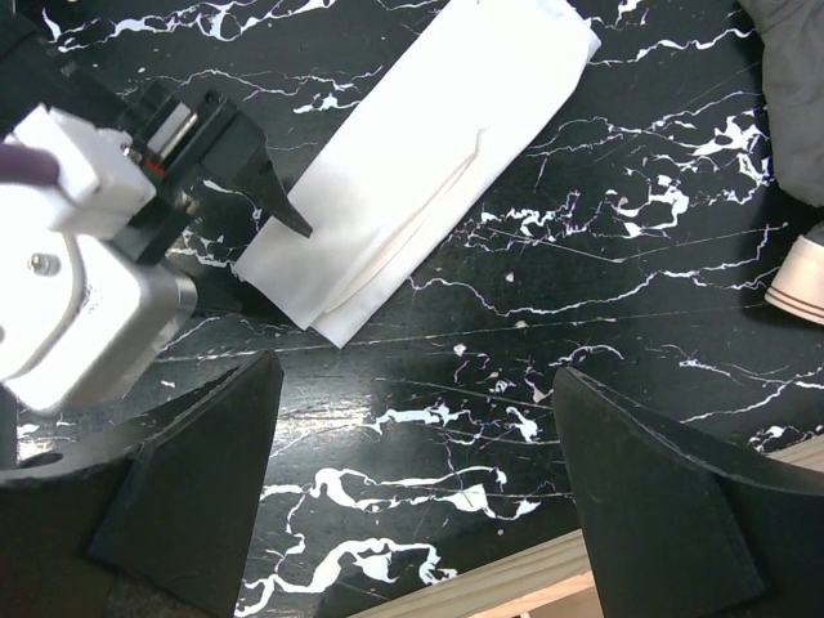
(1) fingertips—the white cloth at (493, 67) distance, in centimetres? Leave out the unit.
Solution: 22.3
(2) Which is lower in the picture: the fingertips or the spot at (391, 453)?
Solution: the spot at (391, 453)
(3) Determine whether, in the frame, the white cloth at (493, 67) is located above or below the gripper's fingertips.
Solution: above
